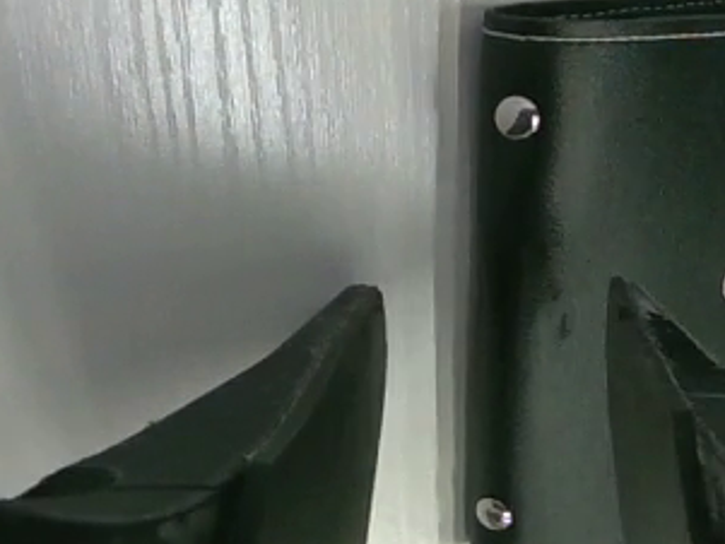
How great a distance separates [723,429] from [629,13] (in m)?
0.10

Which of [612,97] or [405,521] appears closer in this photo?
[612,97]

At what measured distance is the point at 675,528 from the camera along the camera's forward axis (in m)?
0.08

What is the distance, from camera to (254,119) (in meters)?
0.13

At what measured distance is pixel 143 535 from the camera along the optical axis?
52mm

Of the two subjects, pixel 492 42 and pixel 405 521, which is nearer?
pixel 492 42

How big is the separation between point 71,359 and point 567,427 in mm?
86

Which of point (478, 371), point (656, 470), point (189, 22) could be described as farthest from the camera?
point (478, 371)

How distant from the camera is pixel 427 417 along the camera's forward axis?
0.17m

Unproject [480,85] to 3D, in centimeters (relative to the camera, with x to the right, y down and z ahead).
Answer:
(1.9, -3.0, 15.1)

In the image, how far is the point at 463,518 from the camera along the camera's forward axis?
18.2 cm

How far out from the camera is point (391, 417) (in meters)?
0.17

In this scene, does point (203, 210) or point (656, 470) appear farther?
point (203, 210)

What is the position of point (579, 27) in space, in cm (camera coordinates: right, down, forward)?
(3.4, -3.9, 14.3)

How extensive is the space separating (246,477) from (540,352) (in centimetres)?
9.3

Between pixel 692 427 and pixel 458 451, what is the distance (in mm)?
92

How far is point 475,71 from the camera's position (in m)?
0.15

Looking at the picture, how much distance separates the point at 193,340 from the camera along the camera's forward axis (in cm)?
14.0

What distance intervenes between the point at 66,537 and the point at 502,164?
0.11 metres

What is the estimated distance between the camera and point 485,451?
17.2 cm

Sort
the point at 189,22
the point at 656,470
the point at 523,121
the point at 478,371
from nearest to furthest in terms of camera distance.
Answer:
the point at 656,470, the point at 189,22, the point at 523,121, the point at 478,371

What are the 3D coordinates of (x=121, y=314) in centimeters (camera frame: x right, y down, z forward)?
(-3.2, 0.5, 13.3)

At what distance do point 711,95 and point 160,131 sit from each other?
0.10 m
